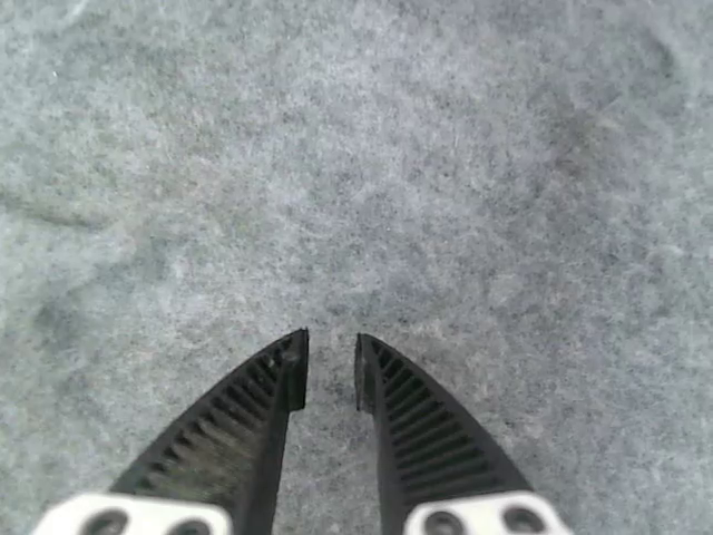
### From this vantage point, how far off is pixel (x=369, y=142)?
5.7 in

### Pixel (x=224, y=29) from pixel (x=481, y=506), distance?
5.4 in

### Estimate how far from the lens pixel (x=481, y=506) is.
3.2 in

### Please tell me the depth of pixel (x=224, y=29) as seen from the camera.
5.7 in

